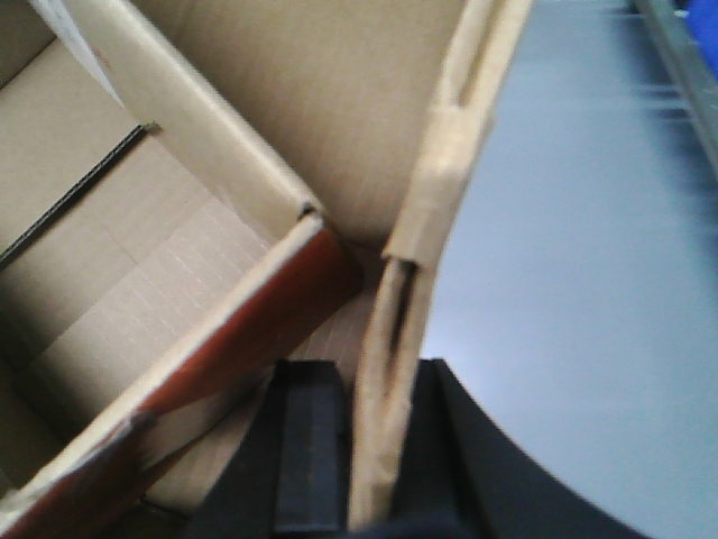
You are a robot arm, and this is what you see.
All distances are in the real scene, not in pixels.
### how far between pixel (458, 481) and pixel (119, 198)
271 millimetres

### how far between pixel (490, 107) and pixel (540, 512)
51 millimetres

### how far between pixel (51, 376) and pixel (311, 234)
236 millimetres

### Along the camera's depth axis, how much farther is pixel (51, 376) than pixel (458, 481)?
Estimated 204 millimetres.

### Depth check: which is nearer the camera, pixel (540, 512) or pixel (311, 234)?
Looks like pixel (540, 512).

